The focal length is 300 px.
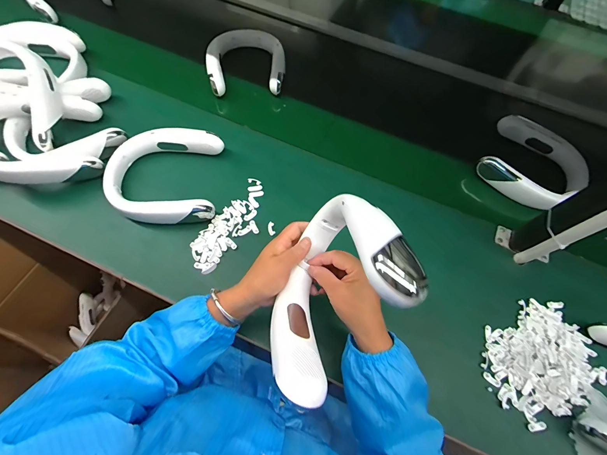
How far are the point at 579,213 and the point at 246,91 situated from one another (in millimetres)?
738

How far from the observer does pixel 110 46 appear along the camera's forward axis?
2.607 feet

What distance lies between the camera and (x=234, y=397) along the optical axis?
1.252 ft

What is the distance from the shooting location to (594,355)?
0.524 m

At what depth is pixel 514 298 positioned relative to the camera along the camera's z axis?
1.876 ft

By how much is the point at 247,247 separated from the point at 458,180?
52.6 cm

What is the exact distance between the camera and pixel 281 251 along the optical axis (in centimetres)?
39.7

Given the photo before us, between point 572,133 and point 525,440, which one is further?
point 572,133

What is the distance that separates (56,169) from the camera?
21.22 inches

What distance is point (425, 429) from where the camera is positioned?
1.170ft

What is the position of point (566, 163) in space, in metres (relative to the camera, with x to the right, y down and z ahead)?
(0.590, -0.144, 0.666)

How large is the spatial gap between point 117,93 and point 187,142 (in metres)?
0.274

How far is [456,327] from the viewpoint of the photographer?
60.9 centimetres

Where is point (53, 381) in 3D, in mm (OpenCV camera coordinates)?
(-278, 172, 331)

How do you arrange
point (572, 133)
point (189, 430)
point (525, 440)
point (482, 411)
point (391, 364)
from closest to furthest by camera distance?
1. point (189, 430)
2. point (391, 364)
3. point (525, 440)
4. point (482, 411)
5. point (572, 133)

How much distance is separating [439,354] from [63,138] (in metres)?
0.902

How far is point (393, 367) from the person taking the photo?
0.341 meters

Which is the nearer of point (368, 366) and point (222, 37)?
point (368, 366)

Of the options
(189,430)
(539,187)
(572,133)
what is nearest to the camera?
(189,430)

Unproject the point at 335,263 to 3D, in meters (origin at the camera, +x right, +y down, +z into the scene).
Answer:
(0.042, 0.048, 0.389)

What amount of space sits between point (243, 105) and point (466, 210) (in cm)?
61.0

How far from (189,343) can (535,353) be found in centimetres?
57.3

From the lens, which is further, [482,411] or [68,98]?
[68,98]
